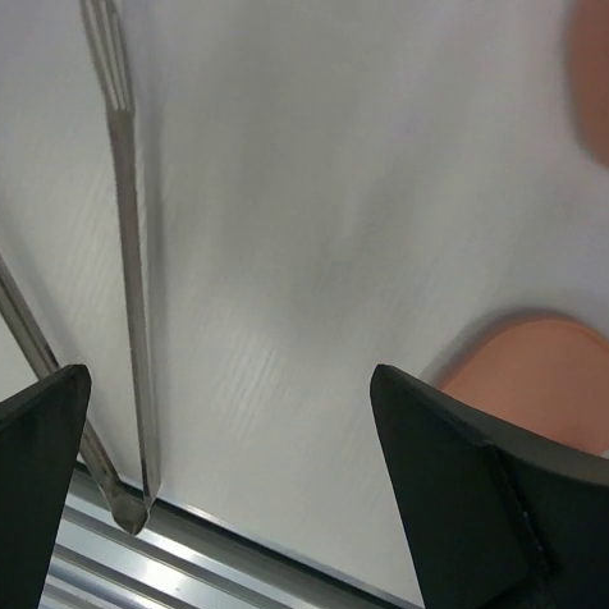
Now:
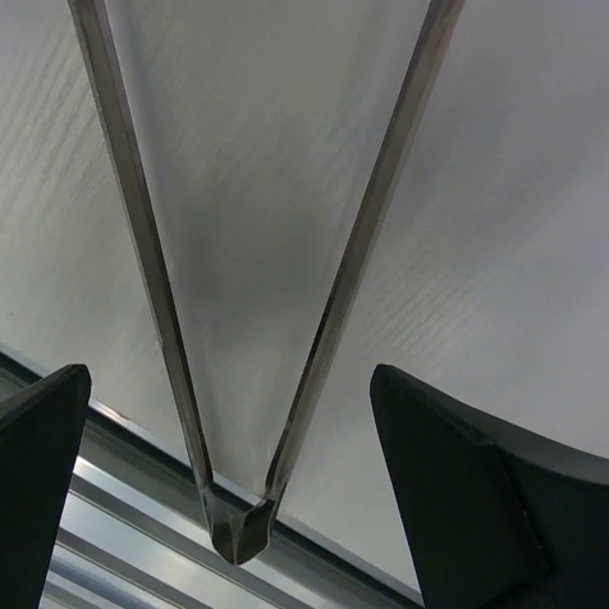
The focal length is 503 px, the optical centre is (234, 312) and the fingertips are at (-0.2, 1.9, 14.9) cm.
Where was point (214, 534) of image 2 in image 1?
[114, 512]
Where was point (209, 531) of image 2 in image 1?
[112, 511]
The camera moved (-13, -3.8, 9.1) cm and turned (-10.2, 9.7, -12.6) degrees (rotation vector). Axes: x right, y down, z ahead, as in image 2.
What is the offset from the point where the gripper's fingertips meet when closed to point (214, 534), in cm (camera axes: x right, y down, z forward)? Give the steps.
In image 1: (114, 512)
Lens distortion: small
With the camera's turn undone = (114, 512) rotated by (10.2, -9.7, 12.6) degrees = (-4, 384)
Parallax in x = -4 − 214 = -218 px
Pixels from centre = -4 − 234 = -238 px
Depth = (focal length × move right − pixels from centre × move ahead) / parallax = (503 × (-13) − (-238) × 9.1) / (-218) = (-6539 − (-2165.8)) / (-218) = -4373.2 / (-218) = 20.1 cm
Right of the camera = (x − centre x) × depth / focal length = (214 − 234) × 20.1 / 503 = -0.8 cm
Down from the camera = (y − centre y) × depth / focal length = (534 − 312) × 20.1 / 503 = 8.9 cm
Offset = (right, down, depth) − fingertips = (-0.8, 8.9, 20.1) − (-0.2, 1.9, 14.9) = (-0.6, 7.0, 5.2) cm
Would the fingertips close on that exact spot? no
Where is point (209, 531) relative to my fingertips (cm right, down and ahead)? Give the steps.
In image 1: (112, 511)
Lens distortion: small
With the camera's turn undone = (112, 511) rotated by (10.2, -9.7, 12.6) degrees = (-6, 382)
Parallax in x = -6 − 209 = -215 px
Pixels from centre = -6 − 234 = -240 px
Depth = (focal length × move right − pixels from centre × move ahead) / parallax = (503 × (-13) − (-240) × 9.1) / (-215) = (-6539 − (-2184)) / (-215) = -4355 / (-215) = 20.3 cm
Right of the camera = (x − centre x) × depth / focal length = (209 − 234) × 20.3 / 503 = -1.0 cm
Down from the camera = (y − centre y) × depth / focal length = (531 − 312) × 20.3 / 503 = 8.8 cm
Offset = (right, down, depth) − fingertips = (-1.0, 8.8, 20.3) − (-0.2, 1.9, 14.9) = (-0.8, 6.9, 5.4) cm
Would the fingertips close on that exact spot? no
